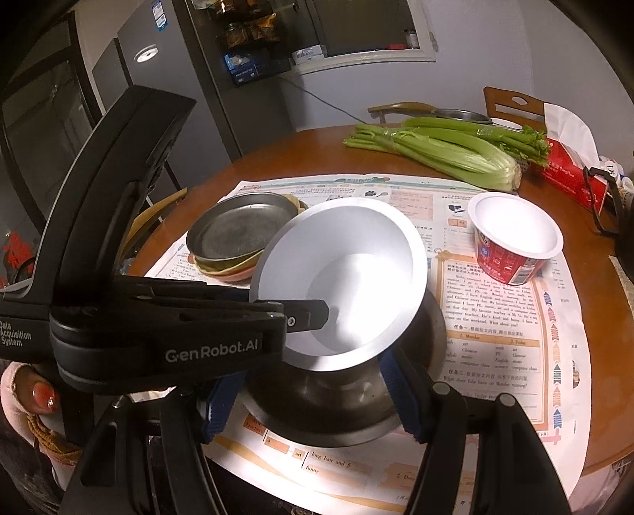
**Question:** Camera-to-point (245,198) range? (in centimeters) Just the number.
**Answer:** 32.8

**Question:** Of the two, point (209,100) and point (159,430), which is closest to the camera?
**Answer:** point (159,430)

**Question:** Report the depth value at point (244,299). (in centimeters) Just the number.
**Answer:** 15.4

**Question:** What is the distance between the camera and point (337,428)? (in centimeters) Just the number.
**Answer:** 11.7

